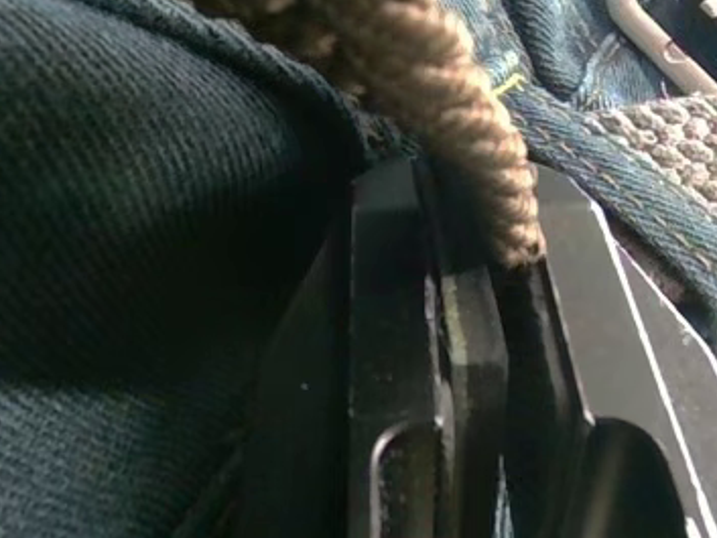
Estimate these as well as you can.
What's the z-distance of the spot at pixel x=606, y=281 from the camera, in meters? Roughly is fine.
0.07 m

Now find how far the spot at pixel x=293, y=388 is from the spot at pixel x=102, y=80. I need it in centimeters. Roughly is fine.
3 cm

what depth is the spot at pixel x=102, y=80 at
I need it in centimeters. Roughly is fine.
7 cm

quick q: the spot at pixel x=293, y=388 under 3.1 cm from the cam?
no

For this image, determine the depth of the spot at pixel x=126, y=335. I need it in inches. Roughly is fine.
3 in

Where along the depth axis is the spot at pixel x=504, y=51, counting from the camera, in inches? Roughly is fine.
6 in

